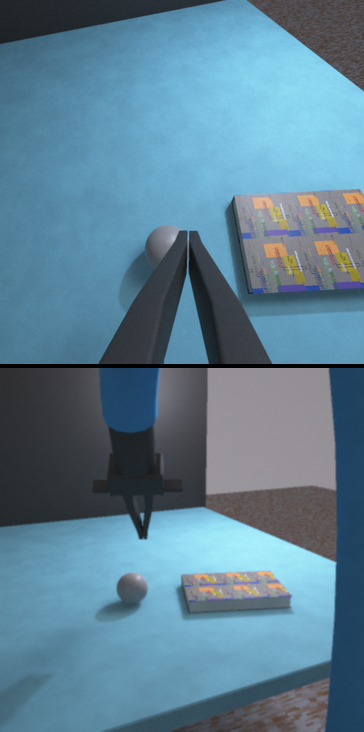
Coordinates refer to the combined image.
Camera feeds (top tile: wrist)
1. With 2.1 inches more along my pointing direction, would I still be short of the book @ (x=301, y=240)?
yes
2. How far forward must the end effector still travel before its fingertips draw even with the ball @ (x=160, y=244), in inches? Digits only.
2.9
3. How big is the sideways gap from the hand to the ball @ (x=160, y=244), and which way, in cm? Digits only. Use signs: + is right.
-3.1
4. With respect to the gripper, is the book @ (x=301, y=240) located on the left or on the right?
right
